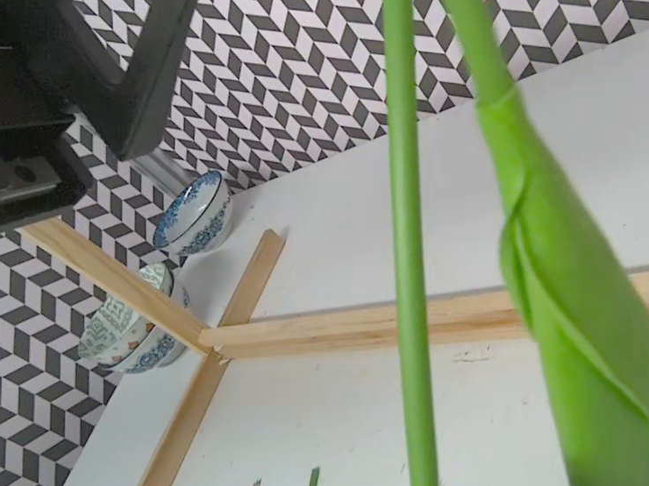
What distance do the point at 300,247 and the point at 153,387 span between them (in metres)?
0.217

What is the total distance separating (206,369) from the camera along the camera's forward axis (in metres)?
0.591

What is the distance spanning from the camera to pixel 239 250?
72.2 centimetres

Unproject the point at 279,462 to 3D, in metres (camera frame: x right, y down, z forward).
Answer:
(-0.030, 0.153, 0.462)

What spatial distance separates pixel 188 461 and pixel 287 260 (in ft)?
0.656

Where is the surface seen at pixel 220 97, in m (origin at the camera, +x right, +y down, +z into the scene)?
(-0.123, -0.169, 0.735)

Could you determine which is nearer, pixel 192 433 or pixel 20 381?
pixel 192 433

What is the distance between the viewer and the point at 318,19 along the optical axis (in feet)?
1.943

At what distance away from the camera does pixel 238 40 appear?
2.149ft

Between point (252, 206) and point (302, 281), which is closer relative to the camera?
point (302, 281)

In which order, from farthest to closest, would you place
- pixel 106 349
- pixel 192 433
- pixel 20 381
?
pixel 20 381, pixel 106 349, pixel 192 433

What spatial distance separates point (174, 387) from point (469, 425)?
0.369 m

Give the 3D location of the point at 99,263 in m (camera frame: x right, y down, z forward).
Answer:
(-0.189, 0.015, 0.535)

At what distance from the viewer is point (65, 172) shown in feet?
0.601

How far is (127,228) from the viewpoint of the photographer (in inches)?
34.13

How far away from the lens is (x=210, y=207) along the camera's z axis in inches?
30.06

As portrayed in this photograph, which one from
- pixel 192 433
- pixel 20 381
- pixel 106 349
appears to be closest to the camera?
pixel 192 433

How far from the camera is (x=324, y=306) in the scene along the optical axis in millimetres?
543

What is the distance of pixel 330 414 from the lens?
0.452 m

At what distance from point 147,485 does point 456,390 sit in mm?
305

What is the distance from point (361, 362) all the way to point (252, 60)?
36.7 centimetres

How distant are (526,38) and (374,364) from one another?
31.2 centimetres
